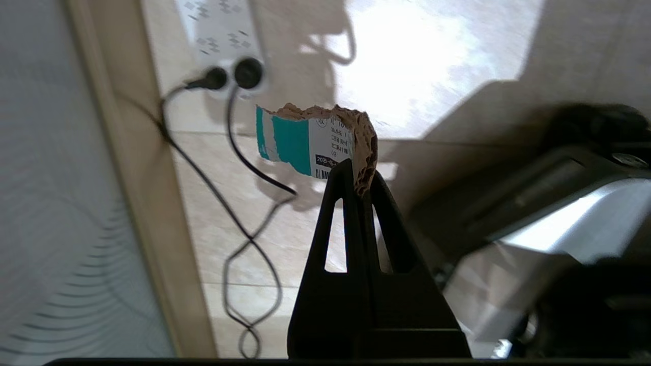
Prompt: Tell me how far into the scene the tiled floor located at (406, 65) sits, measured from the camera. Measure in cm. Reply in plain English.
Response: Around 47.2 centimeters.

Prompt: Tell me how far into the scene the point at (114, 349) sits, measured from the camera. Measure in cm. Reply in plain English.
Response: Around 45.1 centimeters.

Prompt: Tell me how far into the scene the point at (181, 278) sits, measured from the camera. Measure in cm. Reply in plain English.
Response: Around 62.6 centimeters.

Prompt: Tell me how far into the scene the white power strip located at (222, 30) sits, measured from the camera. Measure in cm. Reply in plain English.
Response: Around 42.7 centimeters.

